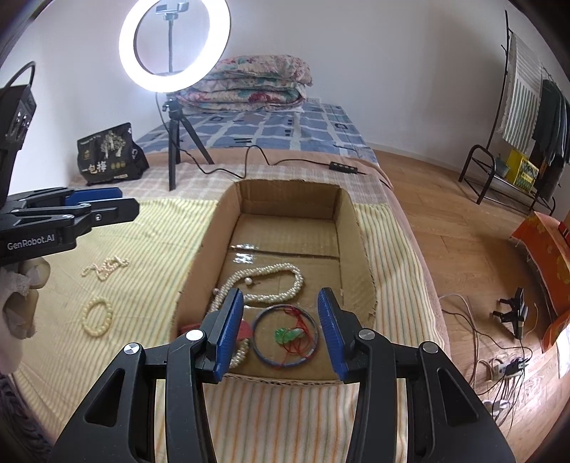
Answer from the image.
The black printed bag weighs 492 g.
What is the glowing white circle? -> It is a ring light.
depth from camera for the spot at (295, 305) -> Close to 23.9 cm.
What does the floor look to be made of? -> Wood or wood-look planks
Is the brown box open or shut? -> The brown box is open.
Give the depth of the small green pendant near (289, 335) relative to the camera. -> Somewhere near 20.8 cm.
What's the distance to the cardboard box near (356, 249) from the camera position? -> It's about 23.8 cm away.
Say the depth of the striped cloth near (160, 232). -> Approximately 32.6 cm.
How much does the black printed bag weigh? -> 492 g
